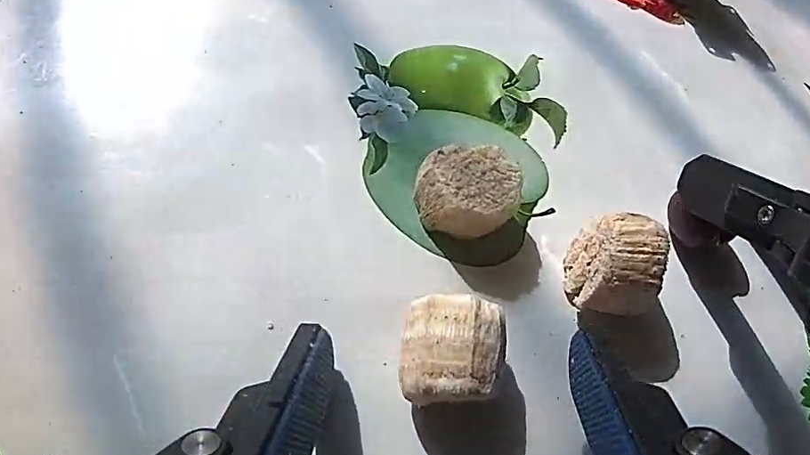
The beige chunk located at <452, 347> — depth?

11.0 cm

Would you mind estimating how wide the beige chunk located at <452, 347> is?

2.3 cm

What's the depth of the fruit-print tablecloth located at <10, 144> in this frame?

12.6 cm

